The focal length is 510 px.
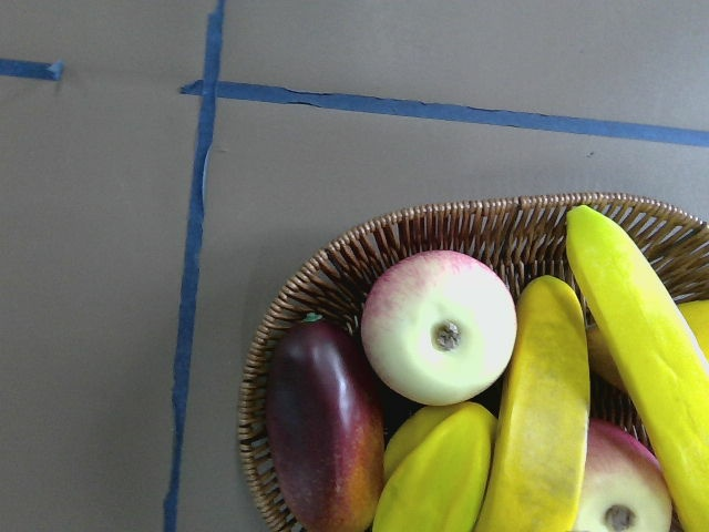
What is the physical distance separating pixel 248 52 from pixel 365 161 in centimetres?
9.7

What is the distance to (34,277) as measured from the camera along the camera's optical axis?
312mm

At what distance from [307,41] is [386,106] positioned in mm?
63

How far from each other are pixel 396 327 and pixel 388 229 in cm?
5.9

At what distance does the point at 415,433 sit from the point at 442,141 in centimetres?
17.5

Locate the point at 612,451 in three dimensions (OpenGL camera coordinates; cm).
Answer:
(12.9, -9.4, -25.7)

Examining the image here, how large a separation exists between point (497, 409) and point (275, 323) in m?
0.124

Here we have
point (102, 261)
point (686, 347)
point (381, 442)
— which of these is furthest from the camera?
point (102, 261)

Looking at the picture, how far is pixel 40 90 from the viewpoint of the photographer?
1.015ft

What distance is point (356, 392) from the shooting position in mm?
256

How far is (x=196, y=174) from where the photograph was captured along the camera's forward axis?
1.032 ft

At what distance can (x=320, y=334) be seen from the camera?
259 mm

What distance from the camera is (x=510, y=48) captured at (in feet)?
1.054

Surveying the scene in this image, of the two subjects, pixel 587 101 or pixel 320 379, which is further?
pixel 587 101

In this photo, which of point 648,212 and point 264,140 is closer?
point 648,212

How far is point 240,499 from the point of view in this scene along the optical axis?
31.9 centimetres

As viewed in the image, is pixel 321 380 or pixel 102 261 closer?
pixel 321 380

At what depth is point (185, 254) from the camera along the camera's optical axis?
0.315 m

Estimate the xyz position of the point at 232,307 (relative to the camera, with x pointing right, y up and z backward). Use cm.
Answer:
(-7.7, -2.7, -31.7)

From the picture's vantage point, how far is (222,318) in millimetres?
317

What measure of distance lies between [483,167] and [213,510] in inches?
10.74

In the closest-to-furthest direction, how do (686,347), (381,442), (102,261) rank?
(686,347), (381,442), (102,261)

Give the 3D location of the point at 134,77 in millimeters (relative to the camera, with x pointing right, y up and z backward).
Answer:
(-135, 114, -312)
